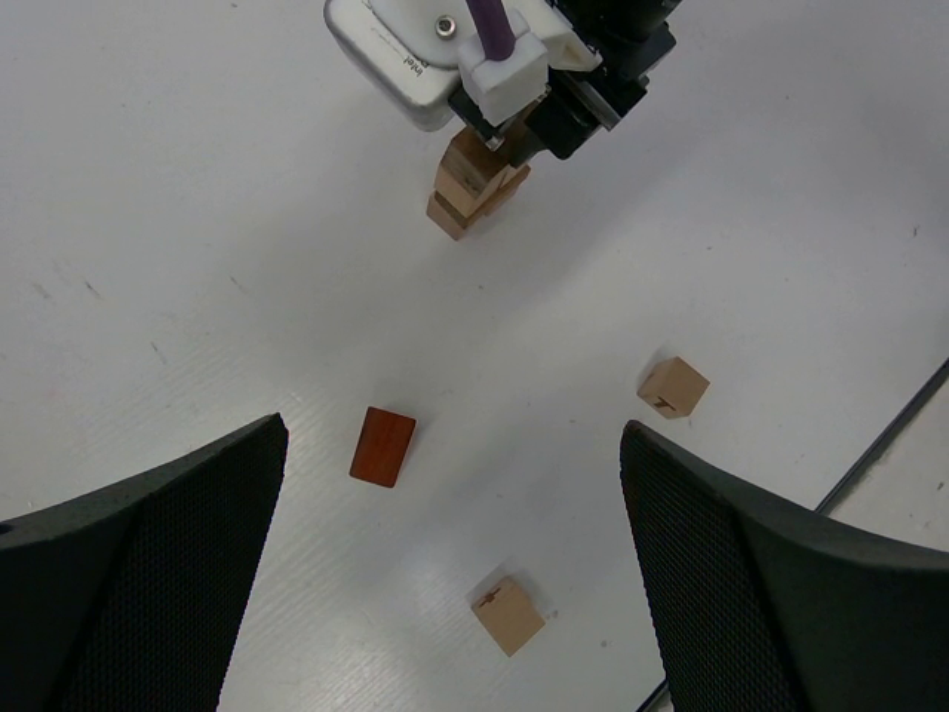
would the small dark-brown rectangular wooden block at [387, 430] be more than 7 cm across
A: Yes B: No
B
